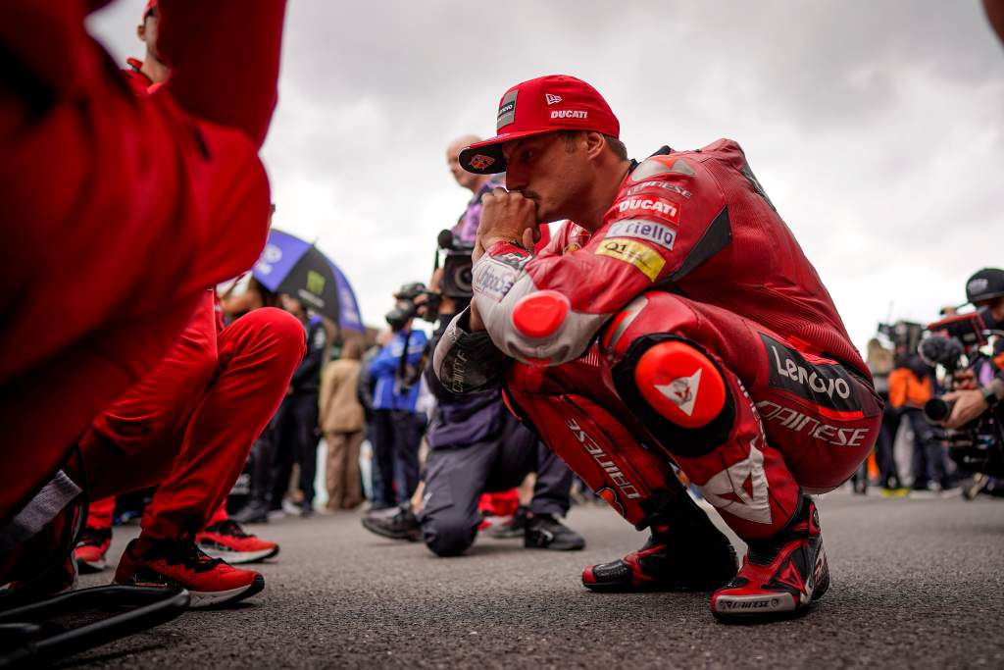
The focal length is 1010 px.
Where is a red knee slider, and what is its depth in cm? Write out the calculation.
Location: (680, 384)
Opposite edges: (642, 353), (717, 414)
Size in pixels = √((717 - 642)² + (414 - 353)²) = 97 px
Actual size ≈ 16.7 cm
Distance from the camera = focal length × actual size / size in pixels = 1010 × 16.7 / 97 = 173.9 cm
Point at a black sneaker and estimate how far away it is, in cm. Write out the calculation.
Location: (671, 558)
Opposite edges: (582, 583), (730, 542)
Size in pixels = √((730 - 582)² + (583 - 542)²) = 154 px
Actual size ≈ 33.3 cm
Distance from the camera = focal length × actual size / size in pixels = 1010 × 33.3 / 154 = 218.4 cm
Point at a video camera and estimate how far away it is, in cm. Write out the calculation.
Location: (456, 266)
Opposite edges: (449, 231), (461, 299)
Size in pixels = √((461 - 449)² + (299 - 231)²) = 69 px
Actual size ≈ 22.7 cm
Distance from the camera = focal length × actual size / size in pixels = 1010 × 22.7 / 69 = 332.3 cm
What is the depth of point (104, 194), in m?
1.271
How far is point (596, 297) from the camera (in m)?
1.797
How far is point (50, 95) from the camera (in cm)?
124.4
